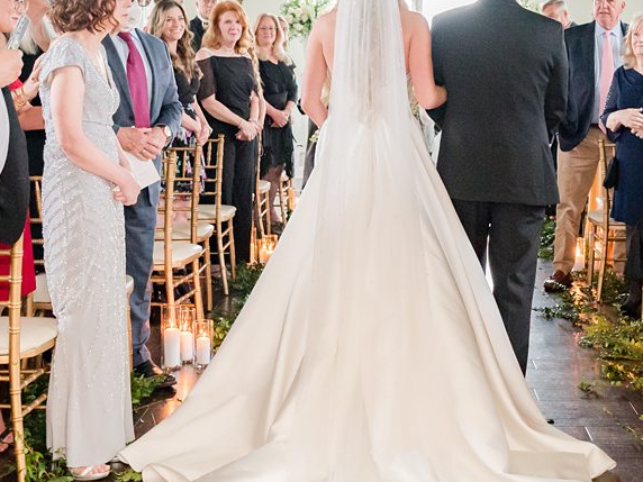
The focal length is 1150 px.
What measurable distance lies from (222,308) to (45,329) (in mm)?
2945

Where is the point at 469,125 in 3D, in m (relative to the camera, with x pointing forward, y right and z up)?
(4.38, 0.57, 0.44)

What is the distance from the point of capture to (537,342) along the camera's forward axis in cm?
615

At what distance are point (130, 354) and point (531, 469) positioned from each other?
6.13 ft

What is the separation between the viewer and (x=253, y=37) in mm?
9118

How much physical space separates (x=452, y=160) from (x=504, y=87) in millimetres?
348

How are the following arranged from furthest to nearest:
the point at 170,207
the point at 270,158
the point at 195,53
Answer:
the point at 270,158 → the point at 195,53 → the point at 170,207

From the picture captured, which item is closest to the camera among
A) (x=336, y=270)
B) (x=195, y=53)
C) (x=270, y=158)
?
(x=336, y=270)

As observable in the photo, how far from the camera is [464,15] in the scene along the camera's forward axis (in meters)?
4.34

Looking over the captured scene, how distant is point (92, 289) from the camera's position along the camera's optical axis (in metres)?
4.04

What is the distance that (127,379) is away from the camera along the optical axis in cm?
419

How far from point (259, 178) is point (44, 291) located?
4185 mm

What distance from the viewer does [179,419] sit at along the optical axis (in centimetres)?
397

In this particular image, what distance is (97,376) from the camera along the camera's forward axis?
405cm

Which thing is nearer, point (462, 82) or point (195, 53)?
point (462, 82)

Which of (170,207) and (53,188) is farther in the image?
(170,207)

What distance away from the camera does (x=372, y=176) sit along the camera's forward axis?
386 centimetres

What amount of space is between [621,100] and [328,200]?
3.67 meters

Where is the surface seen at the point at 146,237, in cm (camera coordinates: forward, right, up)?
(516, -76, 2)

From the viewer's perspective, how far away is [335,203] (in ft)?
12.7

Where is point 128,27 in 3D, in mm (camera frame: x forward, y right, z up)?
(5250, -867, 970)

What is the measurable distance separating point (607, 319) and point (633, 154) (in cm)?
101
